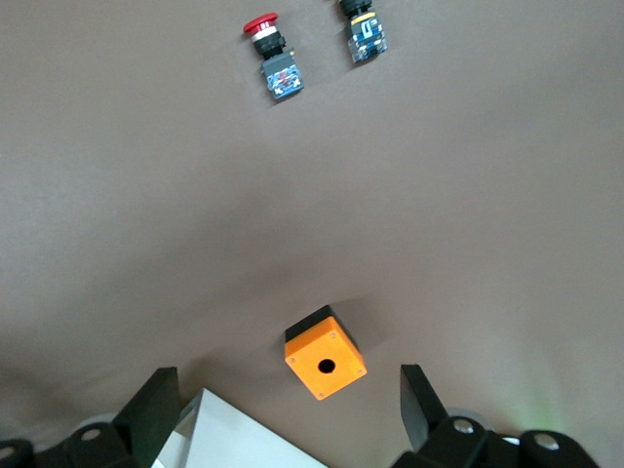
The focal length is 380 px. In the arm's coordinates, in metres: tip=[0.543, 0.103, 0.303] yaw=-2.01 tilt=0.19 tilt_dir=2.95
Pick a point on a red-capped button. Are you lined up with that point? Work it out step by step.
Red-capped button: at (263, 21)
Where the gripper would land: (290, 208)
Error right in the picture ~ -0.020 m
Error up in the picture ~ 0.195 m
Picture right, in the arm's axes = (cos(yaw), sin(yaw)) = (cos(-2.01), sin(-2.01)) = (-0.425, -0.905)
Picture up, in the arm's axes = (-sin(yaw), cos(yaw)) = (0.905, -0.425)
Move = error right * picture right + error up * picture up = -0.020 * (-0.425, -0.905) + 0.195 * (0.905, -0.425) = (0.185, -0.065) m
New position = tip + move = (0.543, 0.103) + (0.185, -0.065) = (0.728, 0.038) m
Length of the move = sqrt(0.185**2 + (-0.065)**2) = 0.196 m
Lined up (within 0.02 m)? 0.196 >= 0.02, so no
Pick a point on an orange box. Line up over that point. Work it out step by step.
Orange box: at (324, 356)
Where the gripper would land: (290, 208)
Error right in the picture ~ 0.036 m
Error up in the picture ~ -0.169 m
Picture right, in the arm's axes = (cos(yaw), sin(yaw)) = (cos(-2.01), sin(-2.01)) = (-0.425, -0.905)
Picture up, in the arm's axes = (-sin(yaw), cos(yaw)) = (0.905, -0.425)
Move = error right * picture right + error up * picture up = 0.036 * (-0.425, -0.905) + (-0.169) * (0.905, -0.425) = (-0.168, 0.039) m
New position = tip + move = (0.543, 0.103) + (-0.168, 0.039) = (0.375, 0.142) m
Length of the move = sqrt((-0.168)**2 + 0.039**2) = 0.172 m
Lined up to begin with (within 0.02 m)? 0.172 >= 0.02, so no
